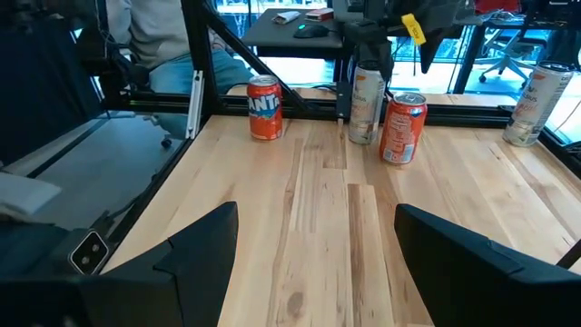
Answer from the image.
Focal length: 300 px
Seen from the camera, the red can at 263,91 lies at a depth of 54 centimeters.
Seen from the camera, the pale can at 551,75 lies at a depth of 52 centimeters.
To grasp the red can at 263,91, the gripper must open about 6 centimeters.
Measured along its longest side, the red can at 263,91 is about 12 centimeters.
